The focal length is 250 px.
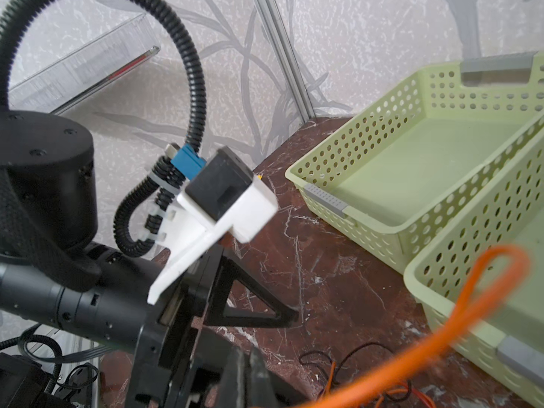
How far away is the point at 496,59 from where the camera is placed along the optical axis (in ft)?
1.229

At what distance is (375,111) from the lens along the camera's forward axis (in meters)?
0.449

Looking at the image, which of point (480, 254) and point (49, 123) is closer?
point (49, 123)

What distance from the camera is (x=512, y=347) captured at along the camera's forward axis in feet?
0.509

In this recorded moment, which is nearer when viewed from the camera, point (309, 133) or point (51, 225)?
point (51, 225)

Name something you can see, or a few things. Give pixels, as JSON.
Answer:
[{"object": "orange cable", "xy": [437, 337]}]

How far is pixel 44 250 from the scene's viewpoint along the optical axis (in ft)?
0.347

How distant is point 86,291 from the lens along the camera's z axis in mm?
127

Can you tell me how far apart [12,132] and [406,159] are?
46.6cm

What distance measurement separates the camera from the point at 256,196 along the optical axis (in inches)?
4.95

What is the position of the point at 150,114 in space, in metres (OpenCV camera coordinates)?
(-0.284, -0.194, 0.565)

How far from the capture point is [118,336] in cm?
13.9

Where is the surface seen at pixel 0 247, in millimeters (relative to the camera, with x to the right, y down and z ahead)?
(-135, 20, 109)

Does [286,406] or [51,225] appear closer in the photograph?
[51,225]

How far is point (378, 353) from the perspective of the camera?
0.254m

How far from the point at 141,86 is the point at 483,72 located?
0.602m

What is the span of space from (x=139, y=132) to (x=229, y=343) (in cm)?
56.4

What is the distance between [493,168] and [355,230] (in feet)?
0.442
